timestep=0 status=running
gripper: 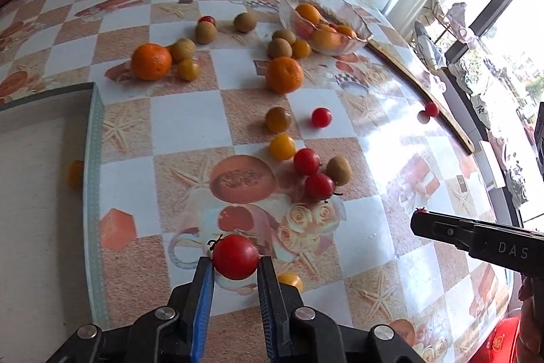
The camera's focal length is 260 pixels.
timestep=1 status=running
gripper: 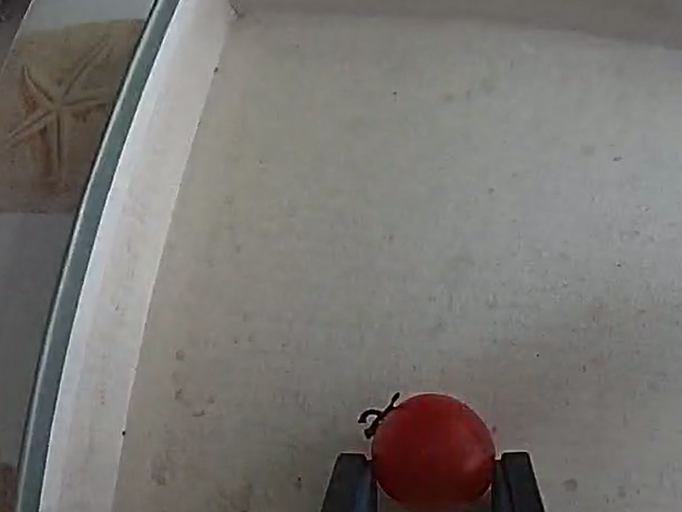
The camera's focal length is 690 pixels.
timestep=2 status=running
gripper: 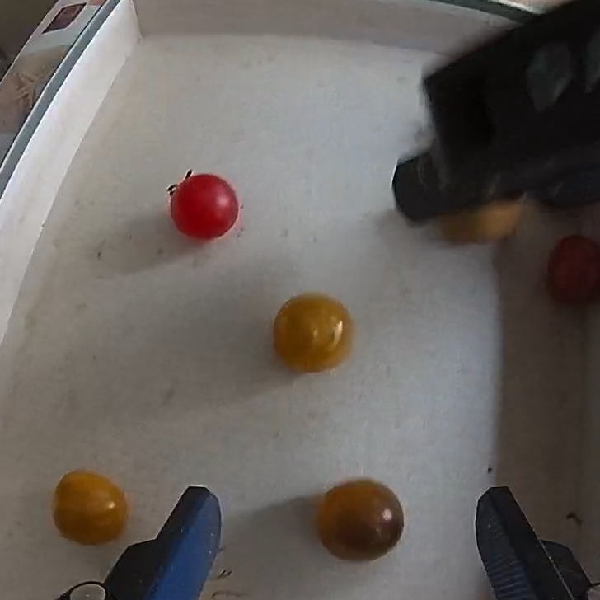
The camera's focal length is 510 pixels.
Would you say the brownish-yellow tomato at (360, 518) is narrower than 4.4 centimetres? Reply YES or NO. YES.
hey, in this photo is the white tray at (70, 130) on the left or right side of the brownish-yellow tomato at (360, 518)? Left.
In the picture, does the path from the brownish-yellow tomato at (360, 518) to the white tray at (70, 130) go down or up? Up.
